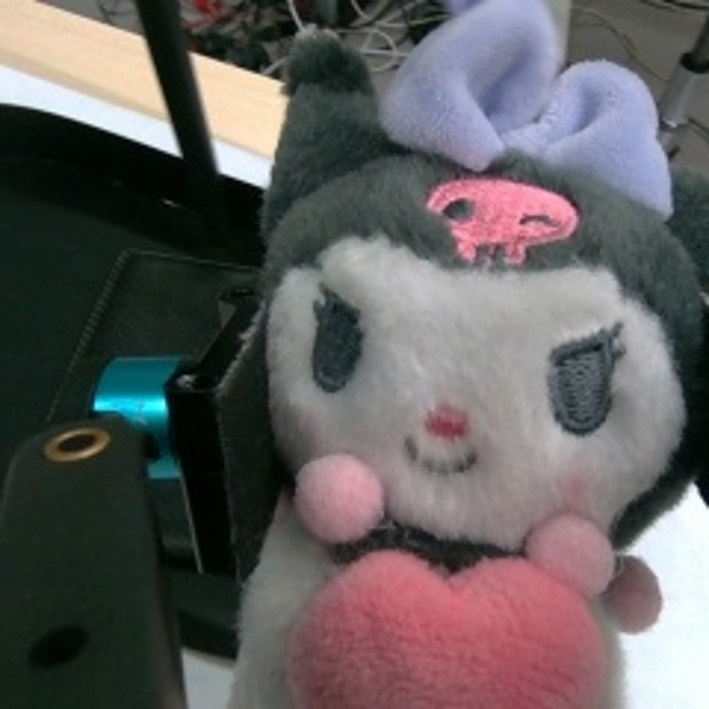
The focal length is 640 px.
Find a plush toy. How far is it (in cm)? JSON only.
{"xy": [497, 246], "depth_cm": 8.3}
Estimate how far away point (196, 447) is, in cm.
7.8
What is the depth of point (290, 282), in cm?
8.7
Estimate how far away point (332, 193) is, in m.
0.09
